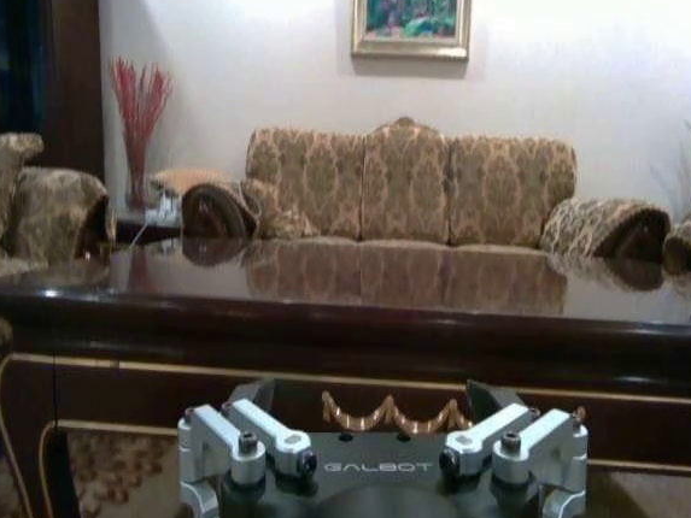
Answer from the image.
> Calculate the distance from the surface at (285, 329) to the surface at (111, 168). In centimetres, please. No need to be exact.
285
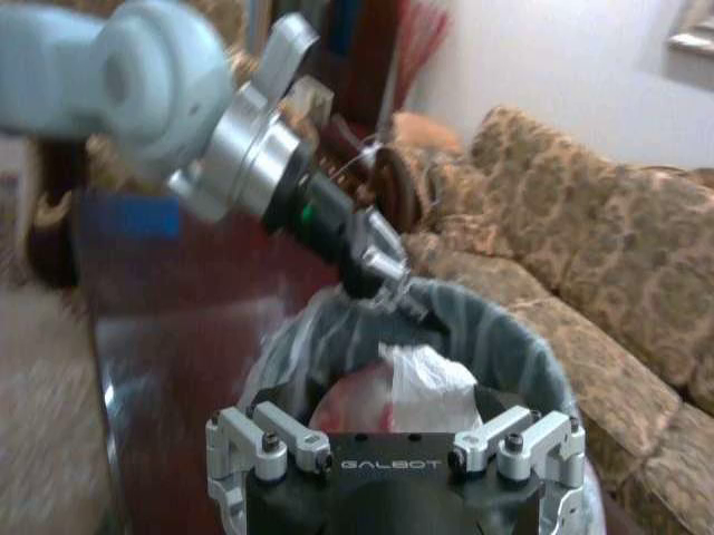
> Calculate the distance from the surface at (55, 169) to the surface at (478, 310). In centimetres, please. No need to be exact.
157
